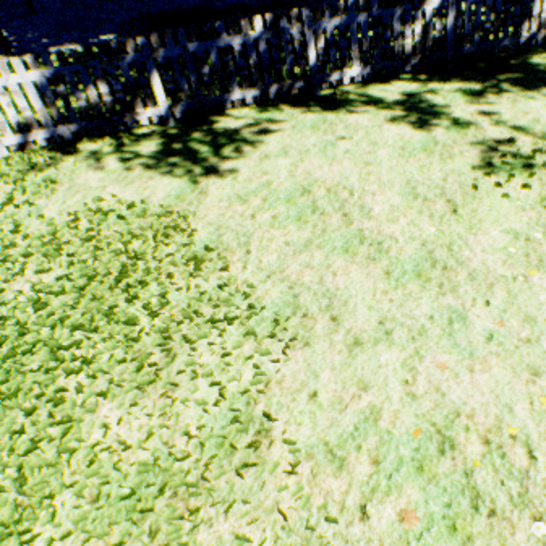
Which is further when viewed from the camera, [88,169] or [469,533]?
[88,169]

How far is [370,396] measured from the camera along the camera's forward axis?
3981 mm

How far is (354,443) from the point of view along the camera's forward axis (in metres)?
3.68

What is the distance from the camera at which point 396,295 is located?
486 cm

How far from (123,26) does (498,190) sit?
12282 mm

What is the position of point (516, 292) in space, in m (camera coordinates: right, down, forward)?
(2.29, 0.18, 4.56)

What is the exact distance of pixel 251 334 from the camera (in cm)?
482

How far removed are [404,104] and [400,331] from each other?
205 inches

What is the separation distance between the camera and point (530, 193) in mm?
5802

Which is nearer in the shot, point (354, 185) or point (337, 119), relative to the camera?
point (354, 185)

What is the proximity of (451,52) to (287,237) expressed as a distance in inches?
223

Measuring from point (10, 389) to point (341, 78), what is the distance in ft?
24.3

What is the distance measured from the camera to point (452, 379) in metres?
3.93

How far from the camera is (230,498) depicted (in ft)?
11.7

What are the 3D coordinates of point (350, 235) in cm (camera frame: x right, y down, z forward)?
(90, -40, 579)

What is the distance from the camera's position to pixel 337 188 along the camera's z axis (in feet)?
21.9

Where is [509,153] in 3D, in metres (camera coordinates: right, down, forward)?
(3.17, -1.60, 6.64)

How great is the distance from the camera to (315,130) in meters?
8.17

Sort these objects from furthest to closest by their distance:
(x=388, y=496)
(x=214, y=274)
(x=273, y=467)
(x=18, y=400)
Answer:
(x=214, y=274)
(x=18, y=400)
(x=273, y=467)
(x=388, y=496)

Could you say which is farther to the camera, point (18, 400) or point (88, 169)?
point (88, 169)

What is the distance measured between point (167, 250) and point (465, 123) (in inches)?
183

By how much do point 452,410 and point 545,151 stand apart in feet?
14.7

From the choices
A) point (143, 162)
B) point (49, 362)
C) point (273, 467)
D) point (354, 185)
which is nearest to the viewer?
point (273, 467)
